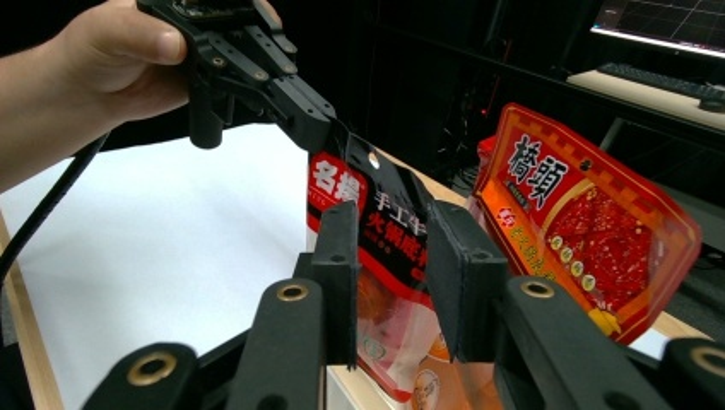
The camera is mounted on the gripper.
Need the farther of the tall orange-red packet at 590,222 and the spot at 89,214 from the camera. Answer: spot at 89,214
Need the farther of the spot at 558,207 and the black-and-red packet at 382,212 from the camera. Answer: spot at 558,207
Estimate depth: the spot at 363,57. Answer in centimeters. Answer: 159.8
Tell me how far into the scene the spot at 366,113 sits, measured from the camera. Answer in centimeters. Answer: 176.4
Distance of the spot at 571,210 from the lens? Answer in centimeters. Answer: 21.7
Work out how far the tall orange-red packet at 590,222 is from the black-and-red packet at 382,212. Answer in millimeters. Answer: 115
